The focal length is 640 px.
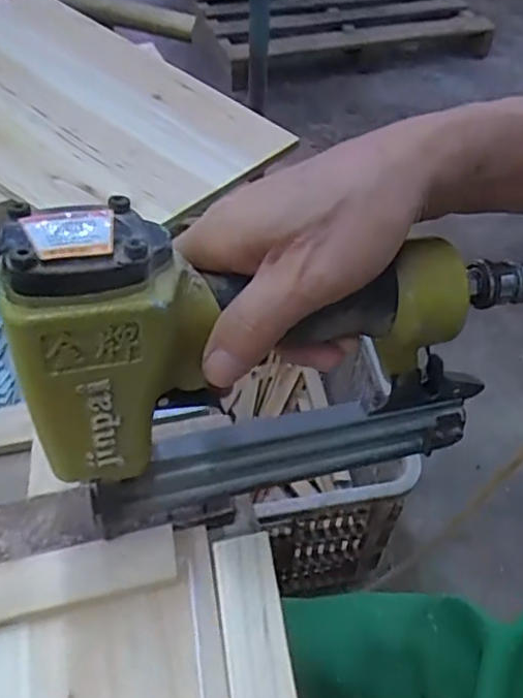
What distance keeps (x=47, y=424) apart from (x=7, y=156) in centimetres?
33.8

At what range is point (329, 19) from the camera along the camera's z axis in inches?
86.64

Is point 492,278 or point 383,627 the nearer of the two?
point 492,278

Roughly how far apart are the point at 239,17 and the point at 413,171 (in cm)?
209.1

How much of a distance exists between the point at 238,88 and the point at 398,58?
0.55 metres

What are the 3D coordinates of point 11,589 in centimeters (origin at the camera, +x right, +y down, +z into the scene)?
(-11.9, 11.5, 31.2)

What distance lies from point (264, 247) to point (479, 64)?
6.848ft

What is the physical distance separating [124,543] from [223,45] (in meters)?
2.08

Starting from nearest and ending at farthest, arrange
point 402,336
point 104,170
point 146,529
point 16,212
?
point 16,212
point 402,336
point 146,529
point 104,170

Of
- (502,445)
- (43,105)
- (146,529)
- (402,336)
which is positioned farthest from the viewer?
(502,445)

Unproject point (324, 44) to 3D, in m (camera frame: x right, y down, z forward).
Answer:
(0.209, -1.016, 2.079)

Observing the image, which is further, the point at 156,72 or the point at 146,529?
the point at 156,72

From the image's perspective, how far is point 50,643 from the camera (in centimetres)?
30.3

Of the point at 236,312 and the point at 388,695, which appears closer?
the point at 236,312

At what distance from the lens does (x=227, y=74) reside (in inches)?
76.05

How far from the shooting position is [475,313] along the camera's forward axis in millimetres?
1329

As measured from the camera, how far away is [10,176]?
48.4 centimetres

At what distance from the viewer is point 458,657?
1.279 feet

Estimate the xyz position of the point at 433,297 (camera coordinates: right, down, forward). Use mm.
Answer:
(75, -22, 274)

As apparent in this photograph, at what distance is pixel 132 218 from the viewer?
24.1 cm

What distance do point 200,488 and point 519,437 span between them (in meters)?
1.02

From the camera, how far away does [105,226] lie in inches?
8.89

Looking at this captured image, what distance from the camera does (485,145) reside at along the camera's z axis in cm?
25.3
